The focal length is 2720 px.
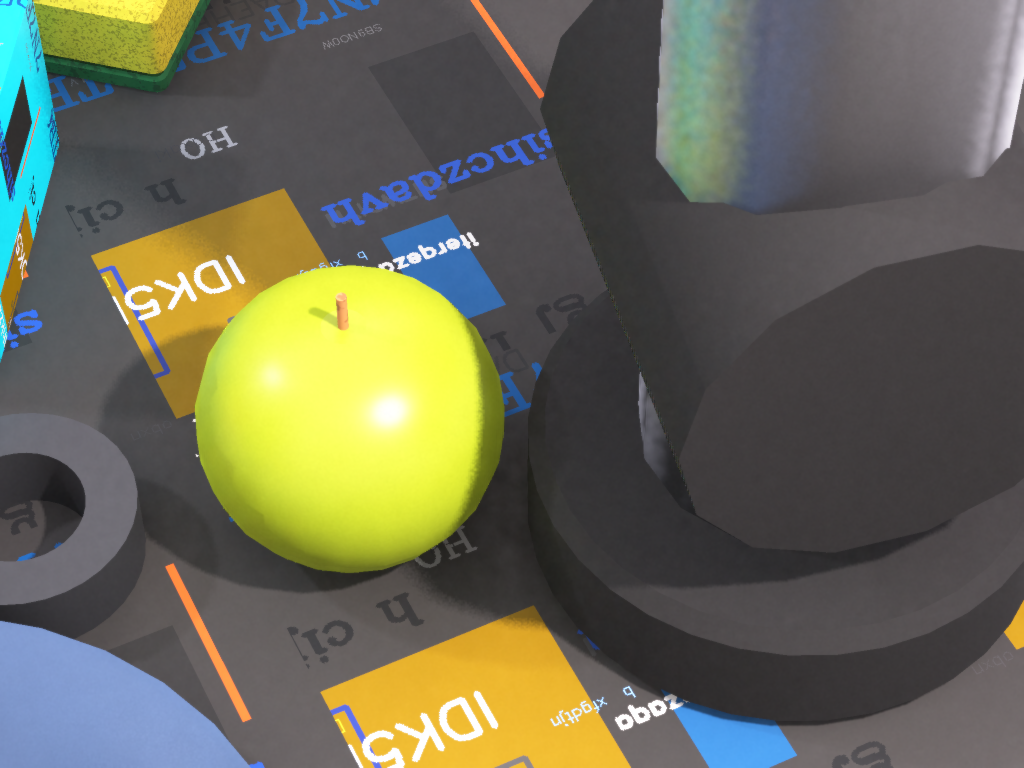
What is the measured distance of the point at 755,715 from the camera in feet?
2.040

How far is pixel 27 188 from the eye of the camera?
710 millimetres

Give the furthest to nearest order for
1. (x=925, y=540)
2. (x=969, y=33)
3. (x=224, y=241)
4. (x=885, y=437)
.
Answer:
(x=224, y=241) > (x=925, y=540) > (x=885, y=437) > (x=969, y=33)

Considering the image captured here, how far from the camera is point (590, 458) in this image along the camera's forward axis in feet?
2.069

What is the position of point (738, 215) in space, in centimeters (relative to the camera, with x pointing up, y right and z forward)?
(3.3, 4.5, 53.6)

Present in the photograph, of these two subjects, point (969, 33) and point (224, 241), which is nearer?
point (969, 33)

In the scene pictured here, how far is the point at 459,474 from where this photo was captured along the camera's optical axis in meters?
0.619

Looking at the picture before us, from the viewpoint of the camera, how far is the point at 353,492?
0.608m

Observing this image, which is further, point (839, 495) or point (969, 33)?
point (839, 495)

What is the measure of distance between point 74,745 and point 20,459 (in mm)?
81

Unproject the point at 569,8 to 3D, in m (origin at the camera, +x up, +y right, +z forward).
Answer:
(0.107, 0.016, 0.778)

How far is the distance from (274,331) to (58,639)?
8.5 centimetres

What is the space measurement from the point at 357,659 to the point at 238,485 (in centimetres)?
5.3

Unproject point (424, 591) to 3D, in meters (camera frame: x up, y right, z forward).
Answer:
(-0.050, -0.021, 0.650)

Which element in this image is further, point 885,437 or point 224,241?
point 224,241

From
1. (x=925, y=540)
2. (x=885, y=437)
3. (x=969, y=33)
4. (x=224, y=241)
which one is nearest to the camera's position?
(x=969, y=33)

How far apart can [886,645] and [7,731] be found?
19.7 cm

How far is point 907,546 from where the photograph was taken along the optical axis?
0.615 m

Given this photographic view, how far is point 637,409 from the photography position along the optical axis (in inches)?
25.19

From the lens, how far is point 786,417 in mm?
545

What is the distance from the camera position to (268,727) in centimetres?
62.6

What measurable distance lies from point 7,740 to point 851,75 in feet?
0.816

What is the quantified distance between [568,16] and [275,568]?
206mm
